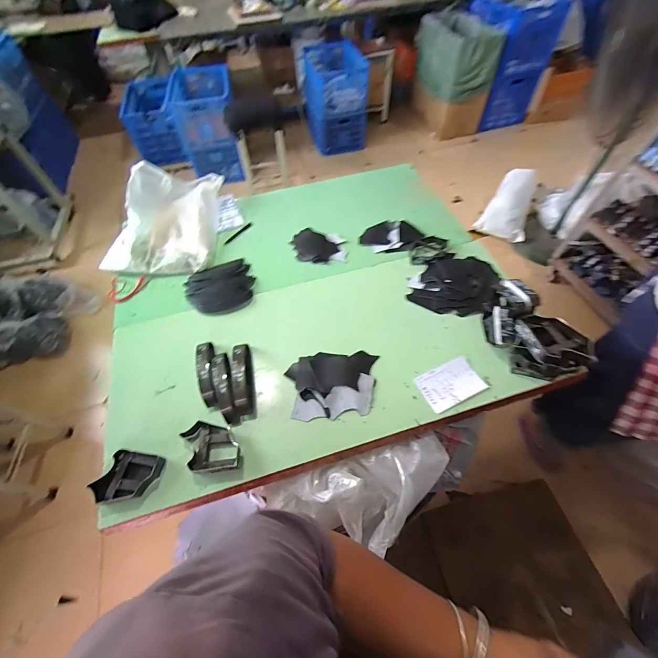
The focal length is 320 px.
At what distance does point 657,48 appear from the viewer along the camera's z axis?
114.9cm

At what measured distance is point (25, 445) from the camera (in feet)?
4.169

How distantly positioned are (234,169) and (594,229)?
2247 mm

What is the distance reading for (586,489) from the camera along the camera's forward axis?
1274 mm

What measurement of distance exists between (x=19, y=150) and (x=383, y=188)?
205.8 centimetres

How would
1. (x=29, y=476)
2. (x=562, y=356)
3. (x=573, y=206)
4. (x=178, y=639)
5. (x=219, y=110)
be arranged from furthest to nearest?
(x=219, y=110), (x=573, y=206), (x=29, y=476), (x=562, y=356), (x=178, y=639)

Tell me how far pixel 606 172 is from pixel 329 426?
188.8cm

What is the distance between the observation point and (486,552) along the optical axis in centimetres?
111.6

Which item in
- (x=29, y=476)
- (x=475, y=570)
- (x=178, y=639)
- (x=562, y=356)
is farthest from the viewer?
(x=29, y=476)

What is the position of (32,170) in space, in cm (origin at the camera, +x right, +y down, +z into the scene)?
(-178.9, -95.4, 193.8)

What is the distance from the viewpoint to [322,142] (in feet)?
8.320

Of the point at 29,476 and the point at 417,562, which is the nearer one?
the point at 417,562

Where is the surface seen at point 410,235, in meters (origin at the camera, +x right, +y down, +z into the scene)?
(0.277, -0.318, 1.098)

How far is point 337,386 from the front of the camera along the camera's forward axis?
80.2 centimetres

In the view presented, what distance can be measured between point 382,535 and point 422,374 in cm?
38.2

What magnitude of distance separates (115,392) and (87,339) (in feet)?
3.760

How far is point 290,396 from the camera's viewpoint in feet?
2.644

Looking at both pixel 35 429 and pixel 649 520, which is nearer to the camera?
pixel 649 520

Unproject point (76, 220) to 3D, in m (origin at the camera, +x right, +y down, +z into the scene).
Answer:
(-1.746, -0.754, 2.227)

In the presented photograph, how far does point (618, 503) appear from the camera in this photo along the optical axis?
120.0 centimetres

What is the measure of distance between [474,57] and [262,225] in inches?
83.07

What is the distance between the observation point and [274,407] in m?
0.795
